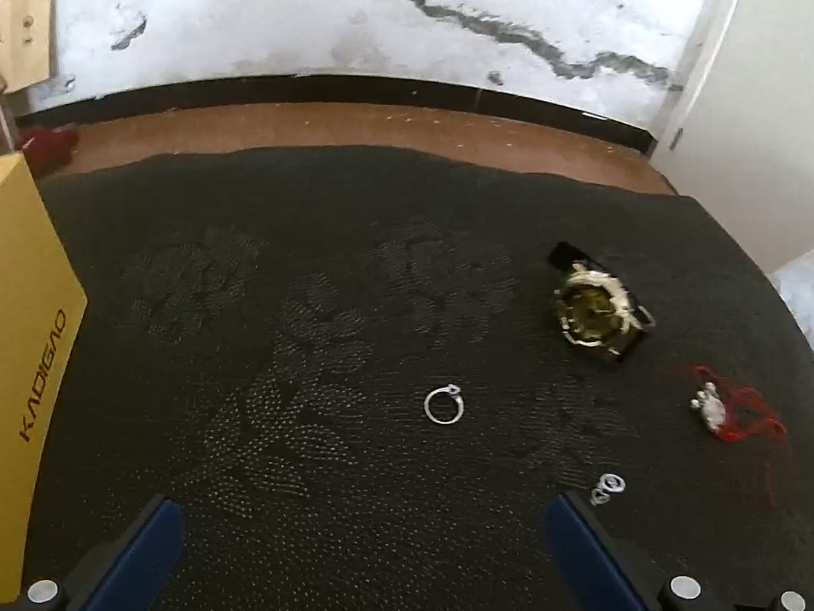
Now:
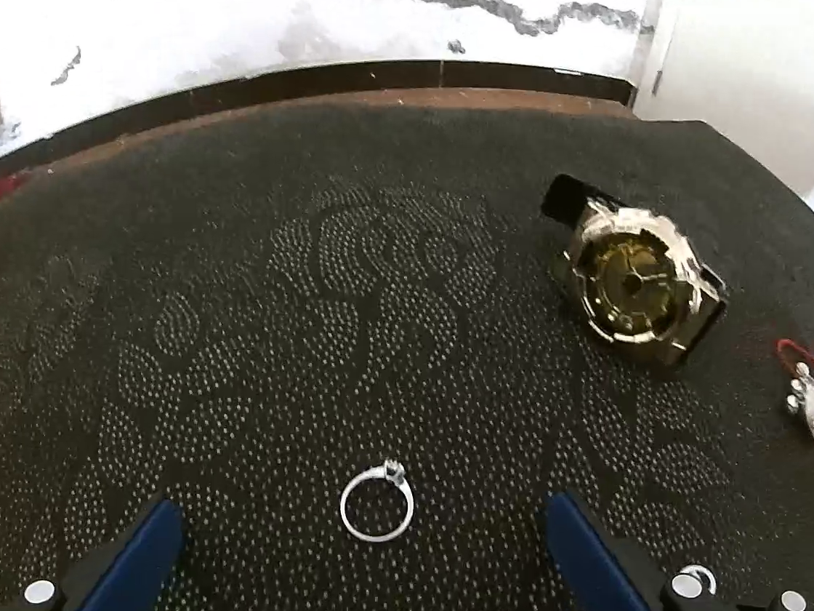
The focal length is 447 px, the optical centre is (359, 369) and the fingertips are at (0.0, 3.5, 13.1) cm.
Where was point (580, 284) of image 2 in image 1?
[561, 309]
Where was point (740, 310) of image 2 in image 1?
[672, 342]
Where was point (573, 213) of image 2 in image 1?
[565, 266]
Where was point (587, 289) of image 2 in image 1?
[565, 313]
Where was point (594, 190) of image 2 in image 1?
[582, 253]
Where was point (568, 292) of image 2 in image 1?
[554, 312]
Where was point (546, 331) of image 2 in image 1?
[538, 333]
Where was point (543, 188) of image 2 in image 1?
[549, 248]
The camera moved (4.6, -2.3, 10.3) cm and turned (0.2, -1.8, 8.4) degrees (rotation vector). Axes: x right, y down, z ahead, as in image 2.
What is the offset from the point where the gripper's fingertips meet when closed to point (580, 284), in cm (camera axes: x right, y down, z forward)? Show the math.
In image 1: (561, 309)
Lens distortion: too large to triangulate
Estimated depth ≈ 13.6 cm
Right of the camera ≈ 7.5 cm
Down from the camera ≈ -2.9 cm
From the fingertips = (right, down, depth) - fingertips = (7.5, -2.9, 13.6) - (0.0, 3.5, 13.1) = (7.5, -6.4, 0.5) cm
If I closed now, would that point be between the fingertips? no
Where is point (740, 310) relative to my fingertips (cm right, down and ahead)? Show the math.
In image 1: (672, 342)
Lens distortion: too large to triangulate
Estimated depth ≈ 15.4 cm
Right of the camera ≈ 18.3 cm
Down from the camera ≈ -2.8 cm
From the fingertips = (right, down, depth) - fingertips = (18.3, -2.8, 15.4) - (0.0, 3.5, 13.1) = (18.3, -6.3, 2.3) cm
If I closed now, would that point be between the fingertips? no
